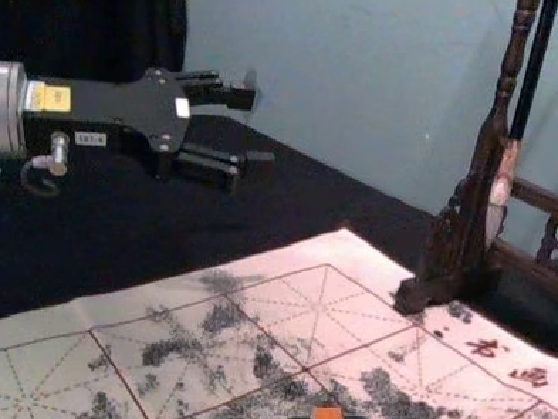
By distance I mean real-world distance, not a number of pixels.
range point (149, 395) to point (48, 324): 9.7 cm.
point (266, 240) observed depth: 49.0 cm.
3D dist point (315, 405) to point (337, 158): 41.2 cm.
